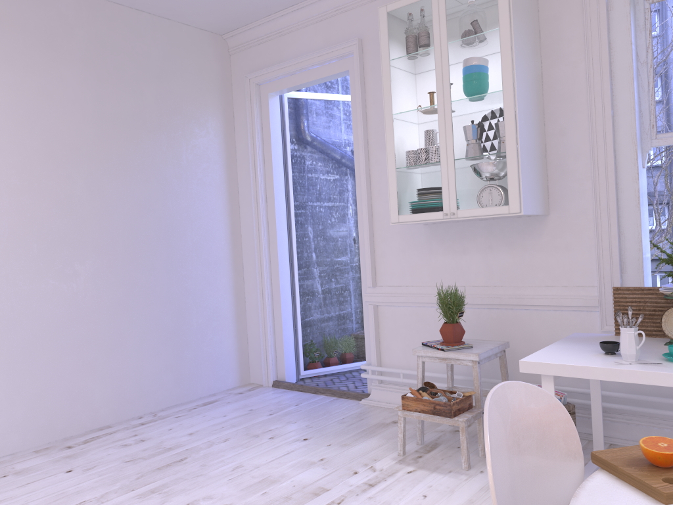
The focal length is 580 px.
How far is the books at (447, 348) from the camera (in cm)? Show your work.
Endpoints: (421, 343), (471, 348)
True size ≈ 28.0 cm
Size in pixels = √((471 - 421)² + (348 - 343)²) = 50 px
Distance from the camera = focal length · true size / size in pixels = 580 · 28.0 / 50 = 324.8 cm
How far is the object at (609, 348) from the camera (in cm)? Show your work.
Endpoints: (599, 344), (619, 344)
True size ≈ 8.5 cm
Size in pixels = 619 - 599 = 20 px
Distance from the camera = focal length · true size / size in pixels = 580 · 8.5 / 20 = 246.5 cm
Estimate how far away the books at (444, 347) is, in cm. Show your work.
Endpoints: (422, 345), (472, 345)
True size ≈ 28.2 cm
Size in pixels = 472 - 422 = 50 px
Distance from the camera = focal length · true size / size in pixels = 580 · 28.2 / 50 = 327.1 cm
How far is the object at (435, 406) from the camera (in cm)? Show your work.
Endpoints: (402, 395), (473, 407)
True size ≈ 37.0 cm
Size in pixels = √((473 - 402)² + (407 - 395)²) = 72 px
Distance from the camera = focal length · true size / size in pixels = 580 · 37.0 / 72 = 298.1 cm
